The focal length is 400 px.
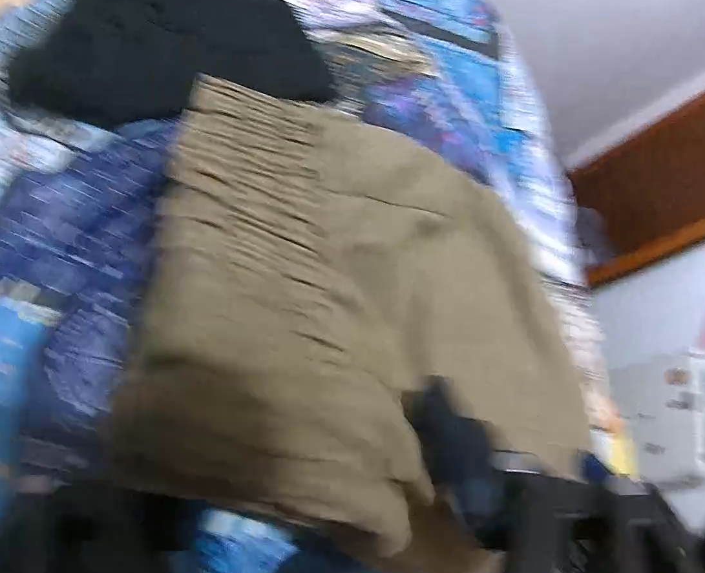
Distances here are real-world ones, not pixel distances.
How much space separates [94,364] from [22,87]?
220 mm

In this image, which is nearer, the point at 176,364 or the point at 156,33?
the point at 176,364

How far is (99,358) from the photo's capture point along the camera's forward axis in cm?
11.0

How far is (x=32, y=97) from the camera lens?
18.1 centimetres

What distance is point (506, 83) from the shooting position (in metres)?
0.558

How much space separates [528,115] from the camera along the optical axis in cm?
55.6

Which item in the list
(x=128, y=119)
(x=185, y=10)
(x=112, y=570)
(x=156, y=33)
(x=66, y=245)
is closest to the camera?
(x=112, y=570)

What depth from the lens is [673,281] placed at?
109.1cm

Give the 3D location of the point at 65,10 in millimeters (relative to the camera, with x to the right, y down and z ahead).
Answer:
(-243, -240, 211)

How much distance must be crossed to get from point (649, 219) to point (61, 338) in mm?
2368

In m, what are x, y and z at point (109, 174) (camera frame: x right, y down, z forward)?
(-0.130, -0.061, 0.180)

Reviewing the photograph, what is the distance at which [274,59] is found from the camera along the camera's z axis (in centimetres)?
30.6

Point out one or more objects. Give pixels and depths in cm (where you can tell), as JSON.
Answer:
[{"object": "pants", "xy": [331, 270]}, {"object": "black garment", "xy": [163, 44], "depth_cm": 26.5}]

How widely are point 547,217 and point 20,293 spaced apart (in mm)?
598

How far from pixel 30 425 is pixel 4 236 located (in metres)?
0.110

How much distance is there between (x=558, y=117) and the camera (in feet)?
6.201

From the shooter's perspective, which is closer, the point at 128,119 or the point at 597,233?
the point at 128,119

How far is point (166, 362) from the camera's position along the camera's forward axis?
82mm
